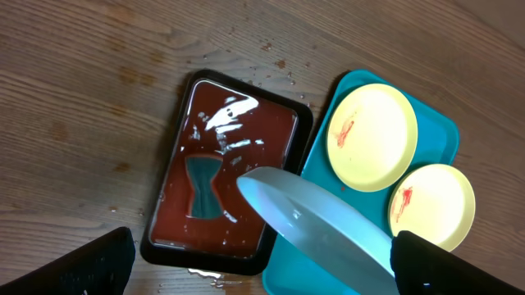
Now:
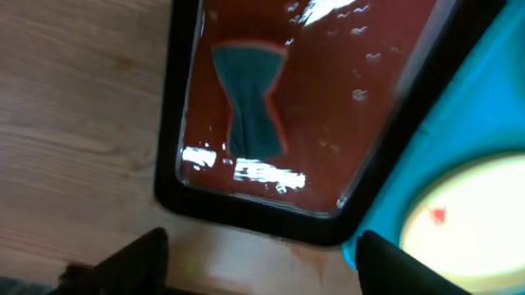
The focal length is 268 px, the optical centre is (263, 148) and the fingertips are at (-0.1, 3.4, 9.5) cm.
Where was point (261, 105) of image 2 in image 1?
[211, 186]
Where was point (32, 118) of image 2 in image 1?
[37, 206]
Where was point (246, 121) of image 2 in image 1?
[203, 196]
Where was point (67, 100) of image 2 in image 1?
[75, 191]
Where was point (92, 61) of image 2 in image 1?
[102, 165]
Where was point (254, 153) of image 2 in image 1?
[207, 214]
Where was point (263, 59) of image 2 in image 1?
[213, 163]
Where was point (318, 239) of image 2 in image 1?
[245, 272]
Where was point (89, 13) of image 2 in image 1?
[108, 139]
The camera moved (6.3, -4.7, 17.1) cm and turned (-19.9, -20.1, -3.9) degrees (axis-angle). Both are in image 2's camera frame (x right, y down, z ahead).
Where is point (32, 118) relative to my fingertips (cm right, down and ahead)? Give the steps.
Same point in image 1: (37, 206)
Lens distortion: small
With the camera's turn undone = (37, 206) rotated by (19.9, 20.1, 3.9) degrees = (166, 99)
Shift in x = 166 − 32 = 134 px
Pixels from centre = 166 − 263 = -97 px
Depth = (focal length × move right − pixels from centre × move ahead) ÷ shift = (268 × 6.3 − (-97) × 17.1) ÷ 134 = (1688.4 − (-1658.7)) ÷ 134 = 3347.1 ÷ 134 = 25.0 cm
Right of the camera ≈ -21.9 cm
Down from the camera ≈ -2.8 cm
From the fingertips = (right, down, depth) − fingertips = (-21.9, -2.8, 25.0) − (-0.1, 3.4, 9.5) = (-21.8, -6.2, 15.5) cm
Between the fingers? no
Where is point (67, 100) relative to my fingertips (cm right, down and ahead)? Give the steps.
Same point in image 1: (75, 191)
Lens distortion: small
With the camera's turn undone = (75, 191) rotated by (19.9, 20.1, 3.9) degrees = (192, 88)
Shift in x = 192 − 67 = 125 px
Pixels from centre = 192 − 263 = -71 px
Depth = (focal length × move right − pixels from centre × move ahead) ÷ shift = (268 × 6.3 − (-71) × 17.1) ÷ 125 = (1688.4 − (-1214.1)) ÷ 125 = 2902.5 ÷ 125 = 23.2 cm
Right of the camera ≈ -17.2 cm
Down from the camera ≈ -4.2 cm
From the fingertips = (right, down, depth) − fingertips = (-17.2, -4.2, 23.2) − (-0.1, 3.4, 9.5) = (-17.1, -7.6, 13.7) cm
Between the fingers? no
